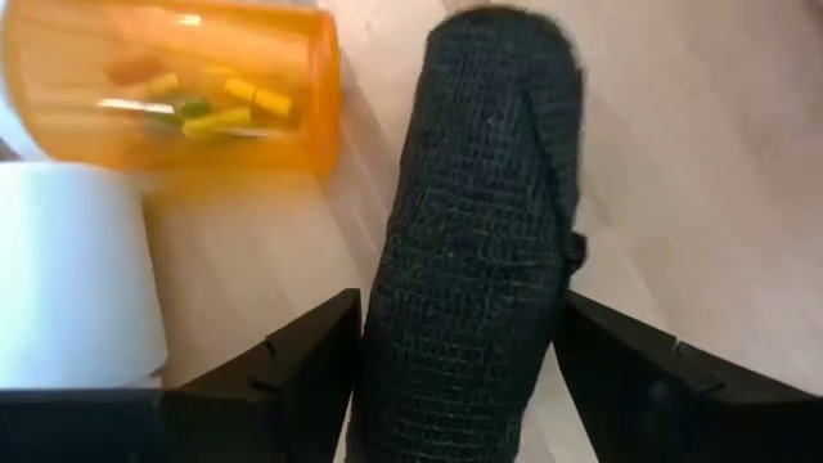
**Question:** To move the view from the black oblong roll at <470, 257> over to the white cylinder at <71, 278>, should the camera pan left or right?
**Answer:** Left.

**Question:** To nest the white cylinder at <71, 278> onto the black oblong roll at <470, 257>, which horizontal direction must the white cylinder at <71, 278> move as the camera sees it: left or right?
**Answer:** Right.

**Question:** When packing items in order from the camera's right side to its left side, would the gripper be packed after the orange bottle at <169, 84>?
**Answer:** No.

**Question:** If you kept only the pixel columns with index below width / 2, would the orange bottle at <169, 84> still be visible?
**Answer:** Yes.

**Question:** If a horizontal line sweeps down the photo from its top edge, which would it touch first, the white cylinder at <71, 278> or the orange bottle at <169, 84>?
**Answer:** The orange bottle.

